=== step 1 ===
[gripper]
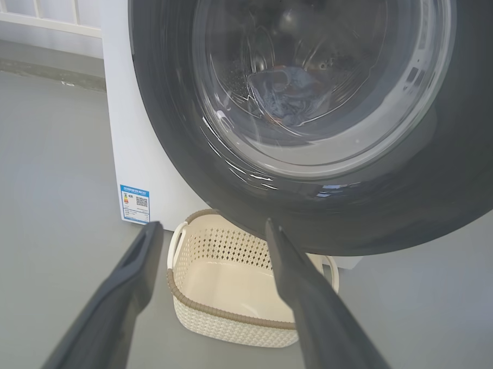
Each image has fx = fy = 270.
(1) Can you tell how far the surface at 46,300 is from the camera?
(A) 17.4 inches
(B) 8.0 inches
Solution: (A)
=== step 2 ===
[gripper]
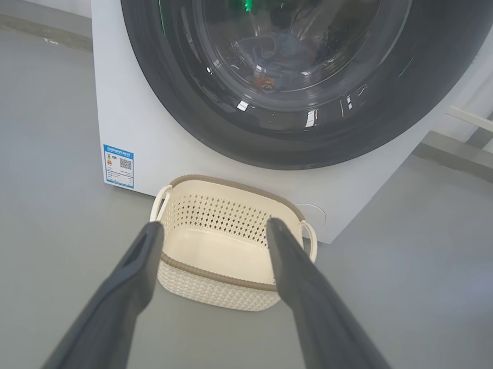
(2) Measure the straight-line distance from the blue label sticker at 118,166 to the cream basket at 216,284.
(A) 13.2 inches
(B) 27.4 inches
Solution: (A)
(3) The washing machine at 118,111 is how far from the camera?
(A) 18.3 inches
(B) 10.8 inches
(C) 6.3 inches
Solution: (A)
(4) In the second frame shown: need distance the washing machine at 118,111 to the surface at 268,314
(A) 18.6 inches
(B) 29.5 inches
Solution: (A)
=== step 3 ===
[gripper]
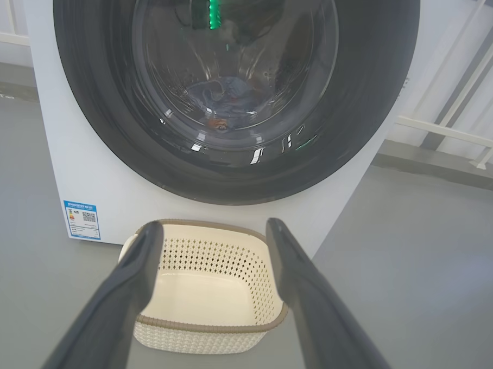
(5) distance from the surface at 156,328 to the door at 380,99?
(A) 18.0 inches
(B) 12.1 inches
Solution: (A)
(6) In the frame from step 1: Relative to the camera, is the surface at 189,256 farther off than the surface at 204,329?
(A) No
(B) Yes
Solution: (B)
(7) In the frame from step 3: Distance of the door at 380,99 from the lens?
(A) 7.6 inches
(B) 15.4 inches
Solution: (B)
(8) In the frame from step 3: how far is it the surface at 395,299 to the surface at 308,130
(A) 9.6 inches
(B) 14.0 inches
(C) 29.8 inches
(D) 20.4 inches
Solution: (D)
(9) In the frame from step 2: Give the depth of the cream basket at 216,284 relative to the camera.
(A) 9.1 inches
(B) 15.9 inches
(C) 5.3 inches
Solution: (B)
